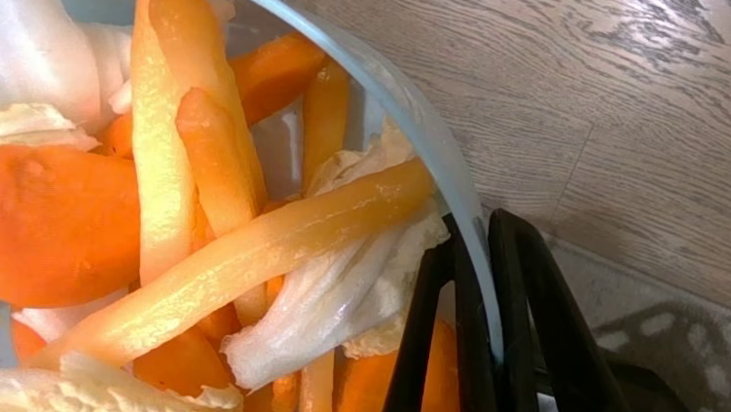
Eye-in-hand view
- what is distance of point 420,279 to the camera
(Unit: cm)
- 11.8cm
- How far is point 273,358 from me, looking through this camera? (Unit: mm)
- 121mm
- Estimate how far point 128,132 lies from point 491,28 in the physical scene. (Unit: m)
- 0.642m
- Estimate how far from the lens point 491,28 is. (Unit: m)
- 0.715m
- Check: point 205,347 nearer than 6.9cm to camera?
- no
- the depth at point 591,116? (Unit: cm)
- 70.0cm
